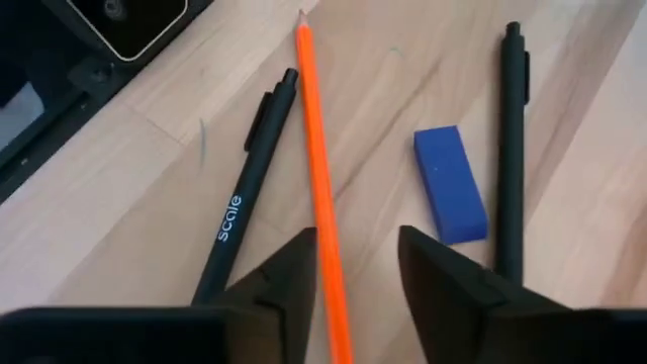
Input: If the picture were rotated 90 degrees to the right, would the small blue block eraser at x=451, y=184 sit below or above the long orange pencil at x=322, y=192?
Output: below
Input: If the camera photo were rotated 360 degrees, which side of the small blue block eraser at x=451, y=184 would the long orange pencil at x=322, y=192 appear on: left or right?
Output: left
